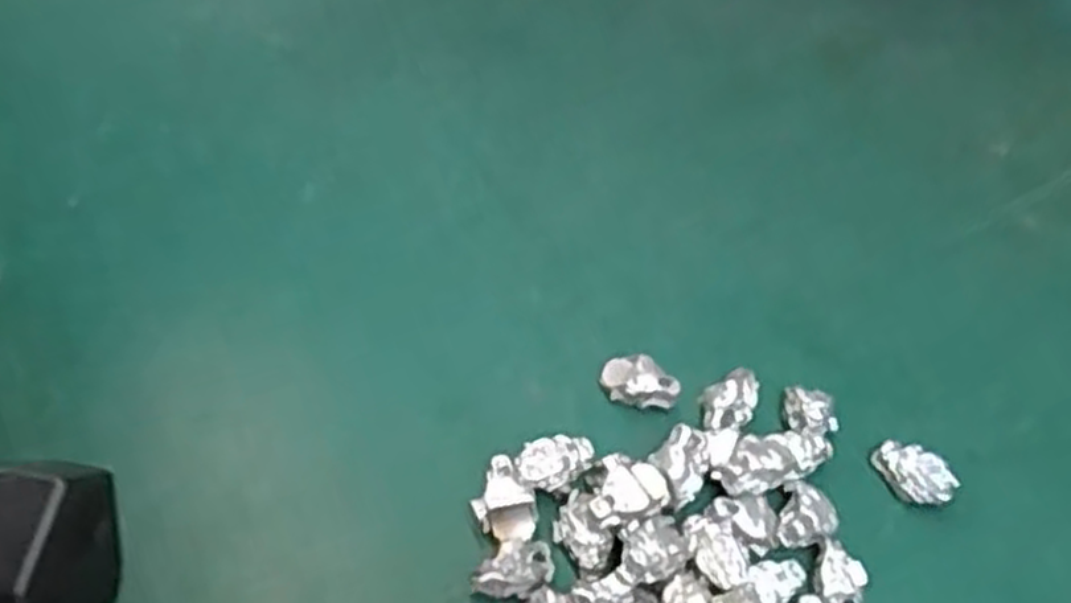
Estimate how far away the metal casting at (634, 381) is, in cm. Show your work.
Opposite edges: (600, 371), (680, 391)
True span: about 2.8 cm
Span in pixels = sqrt((680 - 600)^2 + (391 - 371)^2) = 82 px
Focal length: about 1020 px
Depth = focal length * true span / span in pixels = 1020 * 2.8 / 82 = 34.8 cm
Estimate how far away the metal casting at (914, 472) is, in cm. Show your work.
Opposite edges: (888, 439), (942, 505)
True span: about 2.8 cm
Span in pixels = sqrt((942 - 888)^2 + (505 - 439)^2) = 85 px
Depth = focal length * true span / span in pixels = 1020 * 2.8 / 85 = 33.6 cm
